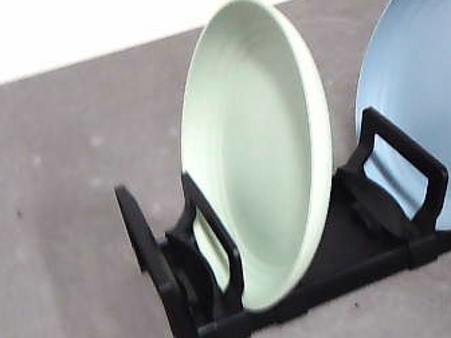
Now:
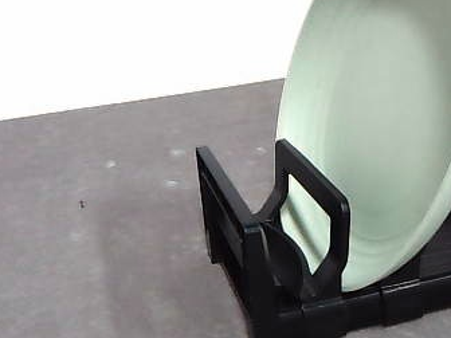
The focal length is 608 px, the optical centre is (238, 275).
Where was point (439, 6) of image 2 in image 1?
[292, 90]
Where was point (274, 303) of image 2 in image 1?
[192, 327]
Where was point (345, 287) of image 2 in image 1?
[246, 307]
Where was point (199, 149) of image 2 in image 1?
[116, 190]
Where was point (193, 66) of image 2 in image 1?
[99, 29]
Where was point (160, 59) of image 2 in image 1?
[65, 27]
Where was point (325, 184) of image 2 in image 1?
[220, 230]
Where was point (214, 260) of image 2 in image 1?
[142, 270]
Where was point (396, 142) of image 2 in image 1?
[274, 186]
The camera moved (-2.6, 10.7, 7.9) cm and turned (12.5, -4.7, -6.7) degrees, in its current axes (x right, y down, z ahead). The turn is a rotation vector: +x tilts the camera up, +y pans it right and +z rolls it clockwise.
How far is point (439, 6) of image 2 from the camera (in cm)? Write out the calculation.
Match in image 1: (292, 90)
Lens distortion: small
Without the rotation = (292, 90) rotated by (-12.5, 4.7, 6.7) degrees = (353, 237)
Disparity in y = 237 − 6 = 231 px
Pixels from centre = 237 − 275 = -38 px
Depth = (focal length × move down − pixels from centre × move ahead) ÷ disparity = (608 × 10.7 − (-38) × 7.9) ÷ 231 = (6505.6 − (-300.2)) ÷ 231 = 6805.8 ÷ 231 = 29.5 cm
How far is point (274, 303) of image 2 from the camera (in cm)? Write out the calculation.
Match in image 1: (192, 327)
Lens distortion: small
Without the rotation = (192, 327) rotated by (-12.5, 4.7, 6.7) degrees = (227, 462)
Disparity in y = 462 − 303 = 159 px
Pixels from centre = 462 − 275 = 187 px
Depth = (focal length × move down − pixels from centre × move ahead) ÷ disparity = (608 × 10.7 − 187 × 7.9) ÷ 159 = (6505.6 − 1477.3) ÷ 159 = 5028.3 ÷ 159 = 31.6 cm
